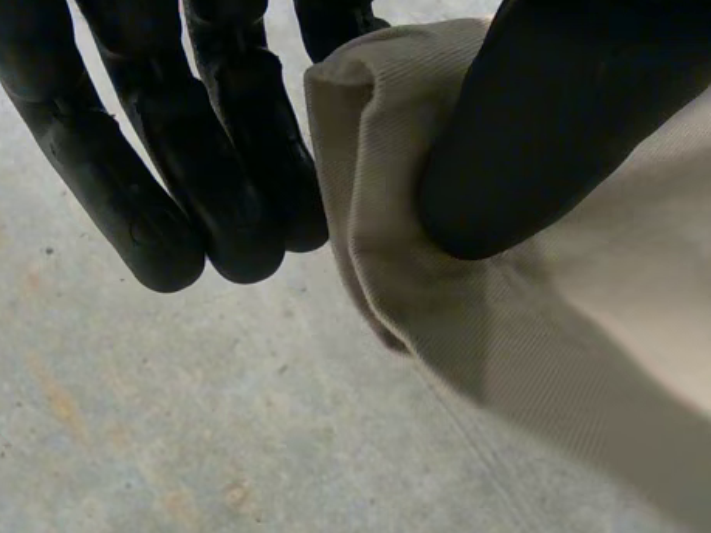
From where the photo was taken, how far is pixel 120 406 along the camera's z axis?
24.46 inches

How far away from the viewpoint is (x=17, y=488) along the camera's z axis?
593 mm

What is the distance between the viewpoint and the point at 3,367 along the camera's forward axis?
2.008 ft

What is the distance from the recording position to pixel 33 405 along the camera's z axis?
610 mm

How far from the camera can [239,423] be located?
63.5cm

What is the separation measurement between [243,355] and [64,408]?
7.72 inches

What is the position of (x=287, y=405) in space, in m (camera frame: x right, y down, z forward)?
(-0.074, 0.149, 0.645)

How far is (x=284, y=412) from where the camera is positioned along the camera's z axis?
0.644 metres

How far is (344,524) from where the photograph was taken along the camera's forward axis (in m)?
0.631

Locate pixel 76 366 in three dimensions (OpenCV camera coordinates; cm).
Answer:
(-29.7, 10.6, 62.3)

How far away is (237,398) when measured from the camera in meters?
0.640

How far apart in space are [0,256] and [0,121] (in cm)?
15.3

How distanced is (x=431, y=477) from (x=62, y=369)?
411 millimetres

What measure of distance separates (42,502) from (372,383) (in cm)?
36.6

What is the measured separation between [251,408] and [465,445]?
236 mm

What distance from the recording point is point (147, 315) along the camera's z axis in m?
0.642

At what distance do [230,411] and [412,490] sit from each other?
0.213 m

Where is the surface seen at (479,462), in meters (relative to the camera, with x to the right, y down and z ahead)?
(0.134, 0.214, 0.663)
